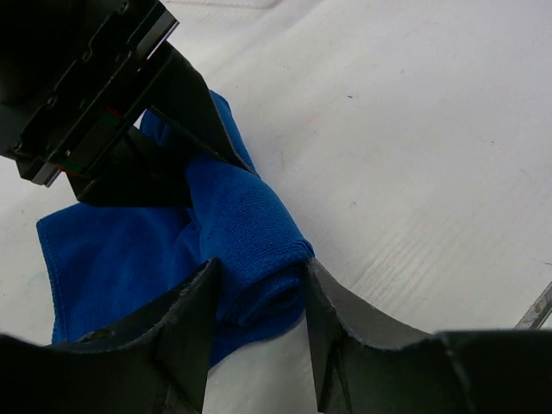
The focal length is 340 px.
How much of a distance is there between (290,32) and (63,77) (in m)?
0.25

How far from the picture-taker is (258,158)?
24.0cm

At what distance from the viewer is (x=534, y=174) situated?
178 mm

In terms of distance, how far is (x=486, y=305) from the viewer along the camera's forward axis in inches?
5.95

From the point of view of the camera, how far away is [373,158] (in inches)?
8.38

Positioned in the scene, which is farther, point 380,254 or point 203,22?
point 203,22

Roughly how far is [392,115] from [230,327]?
0.17 meters

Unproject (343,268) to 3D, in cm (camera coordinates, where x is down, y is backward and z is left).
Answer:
(3.1, -17.9, -3.3)

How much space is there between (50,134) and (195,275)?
7.3 centimetres

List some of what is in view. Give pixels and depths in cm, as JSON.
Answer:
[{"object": "roll", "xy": [246, 220], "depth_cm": 14.3}]

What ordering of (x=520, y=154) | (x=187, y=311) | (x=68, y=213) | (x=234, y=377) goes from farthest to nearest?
(x=68, y=213) > (x=520, y=154) > (x=234, y=377) > (x=187, y=311)

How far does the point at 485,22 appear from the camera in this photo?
25.3 cm

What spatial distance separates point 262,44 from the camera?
0.32 m

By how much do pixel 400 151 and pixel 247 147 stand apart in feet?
0.35

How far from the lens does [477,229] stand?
6.72 inches

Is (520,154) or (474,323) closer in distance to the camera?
(474,323)

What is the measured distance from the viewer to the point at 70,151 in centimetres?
12.0

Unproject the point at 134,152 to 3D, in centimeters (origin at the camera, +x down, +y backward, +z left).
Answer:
(-2.7, -15.4, 6.8)
